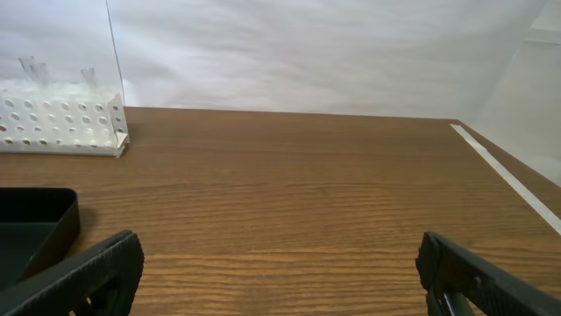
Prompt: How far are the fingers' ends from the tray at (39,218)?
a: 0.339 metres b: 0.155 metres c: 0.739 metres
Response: a

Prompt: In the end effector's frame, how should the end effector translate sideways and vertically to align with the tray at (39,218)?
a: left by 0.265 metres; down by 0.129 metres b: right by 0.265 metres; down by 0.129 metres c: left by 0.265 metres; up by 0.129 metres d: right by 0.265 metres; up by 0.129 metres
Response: a

